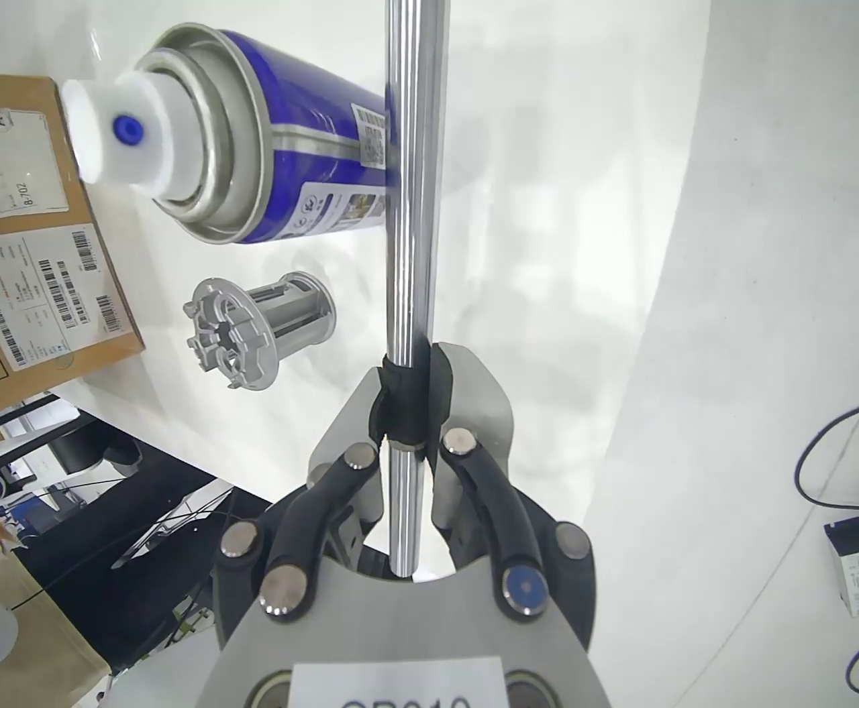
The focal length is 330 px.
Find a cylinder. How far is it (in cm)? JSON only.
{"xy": [260, 327], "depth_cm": 14.6}
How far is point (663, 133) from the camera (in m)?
0.097
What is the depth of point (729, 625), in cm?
76.0
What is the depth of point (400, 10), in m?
0.069
